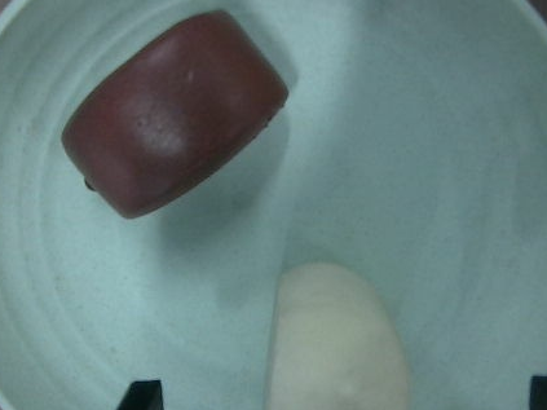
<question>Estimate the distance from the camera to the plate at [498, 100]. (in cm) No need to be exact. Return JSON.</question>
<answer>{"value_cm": 18}</answer>
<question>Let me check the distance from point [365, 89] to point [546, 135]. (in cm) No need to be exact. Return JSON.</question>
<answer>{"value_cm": 6}</answer>
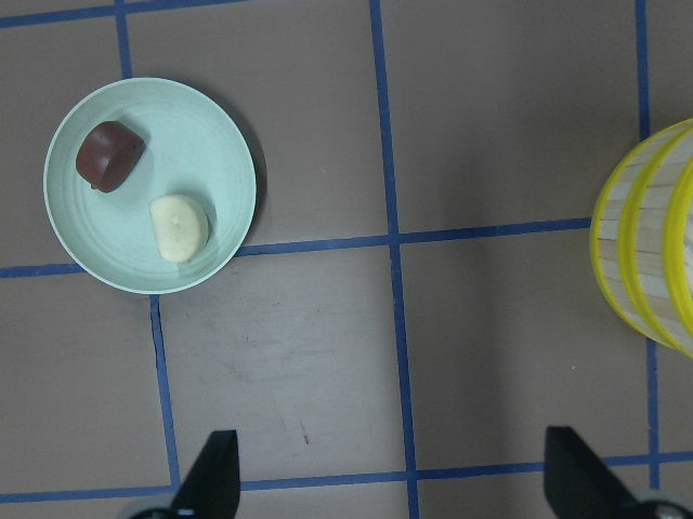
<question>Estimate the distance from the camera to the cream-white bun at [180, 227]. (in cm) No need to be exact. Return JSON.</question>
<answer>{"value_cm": 45}</answer>
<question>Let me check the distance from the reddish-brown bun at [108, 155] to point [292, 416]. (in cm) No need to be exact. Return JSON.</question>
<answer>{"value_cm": 30}</answer>
